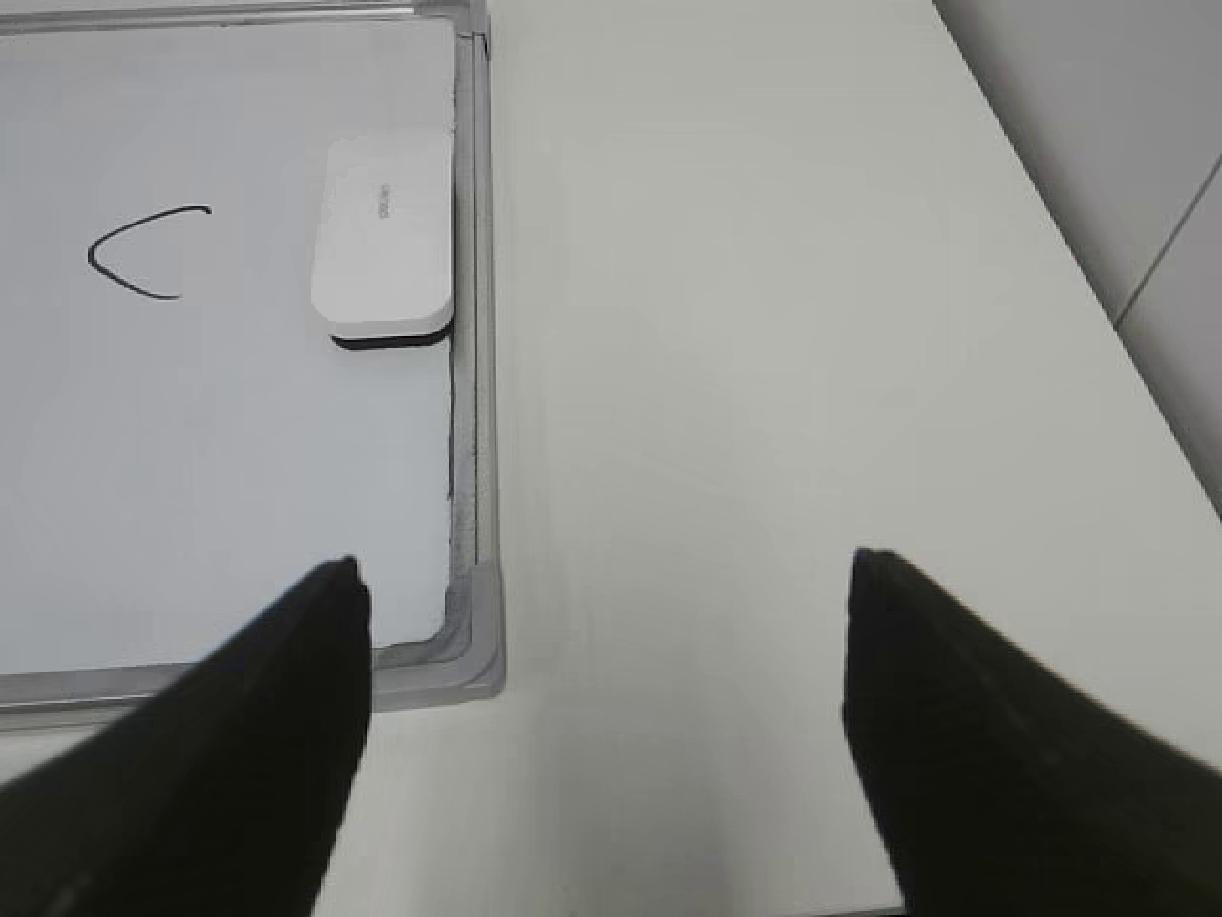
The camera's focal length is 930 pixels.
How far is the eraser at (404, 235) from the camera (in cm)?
44.4
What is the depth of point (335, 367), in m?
0.418
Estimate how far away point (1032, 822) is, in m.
0.075
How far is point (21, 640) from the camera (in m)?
0.341
